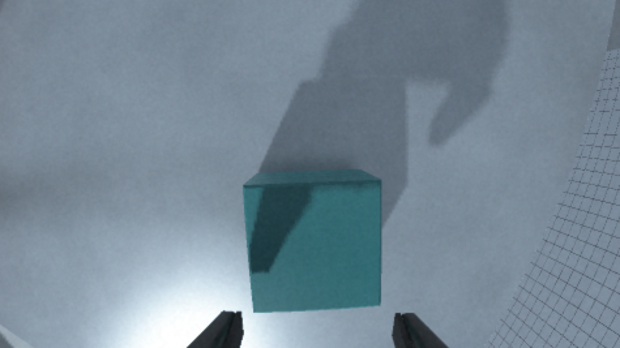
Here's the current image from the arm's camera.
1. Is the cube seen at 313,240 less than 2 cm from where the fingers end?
No.
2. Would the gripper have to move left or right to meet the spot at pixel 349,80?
right
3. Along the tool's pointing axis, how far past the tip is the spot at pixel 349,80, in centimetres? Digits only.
10.1
